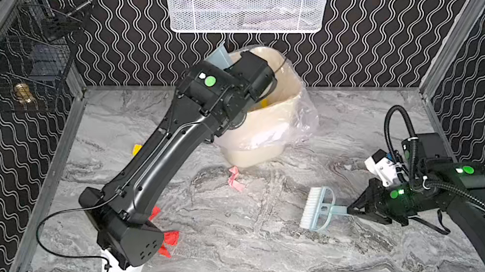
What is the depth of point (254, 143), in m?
0.883
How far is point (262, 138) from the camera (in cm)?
88.1
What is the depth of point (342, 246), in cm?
89.6
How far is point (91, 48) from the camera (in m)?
1.148
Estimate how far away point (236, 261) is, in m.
0.872
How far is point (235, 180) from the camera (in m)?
0.993
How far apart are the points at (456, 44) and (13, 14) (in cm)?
120.0
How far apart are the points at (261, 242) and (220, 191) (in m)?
0.176
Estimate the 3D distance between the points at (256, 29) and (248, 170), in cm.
38.3
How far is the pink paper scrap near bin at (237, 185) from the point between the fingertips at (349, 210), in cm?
31.9
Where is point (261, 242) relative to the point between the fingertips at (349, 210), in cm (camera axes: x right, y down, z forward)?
-17.7, 10.8, 13.1
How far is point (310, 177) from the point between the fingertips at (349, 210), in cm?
25.3
